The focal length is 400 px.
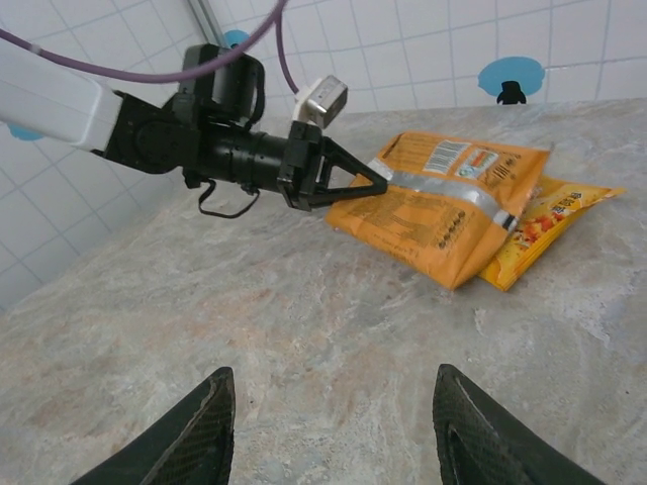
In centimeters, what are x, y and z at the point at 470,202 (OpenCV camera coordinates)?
(12.0, -3.4, 33.2)

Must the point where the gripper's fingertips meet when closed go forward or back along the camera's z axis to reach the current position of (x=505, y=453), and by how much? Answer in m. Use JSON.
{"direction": "back", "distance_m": 0.035}

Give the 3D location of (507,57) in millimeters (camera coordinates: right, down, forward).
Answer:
(253, -260, 548)

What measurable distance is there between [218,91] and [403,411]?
0.316 m

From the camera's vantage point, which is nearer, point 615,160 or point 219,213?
point 615,160

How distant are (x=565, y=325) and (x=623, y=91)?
1.293ft

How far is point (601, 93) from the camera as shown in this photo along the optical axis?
0.514 metres

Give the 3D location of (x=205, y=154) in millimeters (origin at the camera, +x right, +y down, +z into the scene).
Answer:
(-116, -85, 377)

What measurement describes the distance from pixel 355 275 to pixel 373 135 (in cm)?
31.5

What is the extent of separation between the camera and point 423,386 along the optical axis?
27.8cm

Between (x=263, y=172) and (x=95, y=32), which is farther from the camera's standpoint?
(x=95, y=32)

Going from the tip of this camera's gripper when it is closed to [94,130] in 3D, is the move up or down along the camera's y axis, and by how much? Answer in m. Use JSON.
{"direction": "up", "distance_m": 0.122}

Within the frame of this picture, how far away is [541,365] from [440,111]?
0.460m

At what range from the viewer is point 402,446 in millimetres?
251

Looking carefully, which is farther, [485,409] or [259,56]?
[259,56]

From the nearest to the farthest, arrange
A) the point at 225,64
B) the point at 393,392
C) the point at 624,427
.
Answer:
1. the point at 624,427
2. the point at 393,392
3. the point at 225,64

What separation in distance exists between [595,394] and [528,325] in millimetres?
61

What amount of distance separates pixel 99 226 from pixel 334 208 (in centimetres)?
51.9

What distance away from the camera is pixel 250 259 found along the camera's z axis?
472 millimetres

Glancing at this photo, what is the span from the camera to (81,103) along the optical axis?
0.967 ft

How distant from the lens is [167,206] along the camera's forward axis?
26.52 inches

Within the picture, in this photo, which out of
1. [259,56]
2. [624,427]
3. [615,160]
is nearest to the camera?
[624,427]

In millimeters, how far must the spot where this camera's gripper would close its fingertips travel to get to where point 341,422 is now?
204

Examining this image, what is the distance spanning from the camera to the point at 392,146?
425mm

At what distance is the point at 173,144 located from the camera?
341mm

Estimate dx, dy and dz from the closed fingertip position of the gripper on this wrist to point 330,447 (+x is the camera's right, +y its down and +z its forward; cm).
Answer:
(0.0, 10.3, 17.1)

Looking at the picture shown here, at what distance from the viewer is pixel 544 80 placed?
0.542 metres
